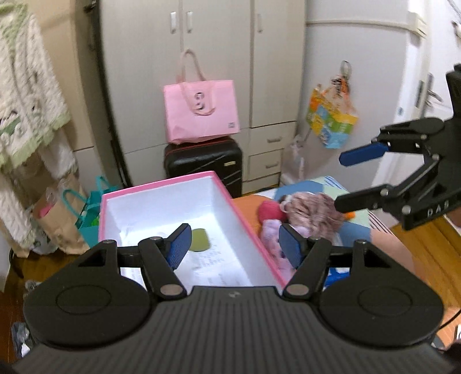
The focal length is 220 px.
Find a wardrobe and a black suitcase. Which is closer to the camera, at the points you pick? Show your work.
Wardrobe: at (259, 72), depth ≈ 100.5 cm
Black suitcase: at (203, 164), depth ≈ 91.1 cm
Comparison: 91.1 < 100.5
Answer: black suitcase
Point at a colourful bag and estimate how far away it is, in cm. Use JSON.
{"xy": [331, 118], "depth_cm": 86.6}
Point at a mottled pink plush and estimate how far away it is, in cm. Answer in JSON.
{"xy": [311, 207], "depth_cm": 35.0}
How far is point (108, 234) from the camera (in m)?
0.289
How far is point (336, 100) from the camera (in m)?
0.856
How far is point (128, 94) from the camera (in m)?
0.812
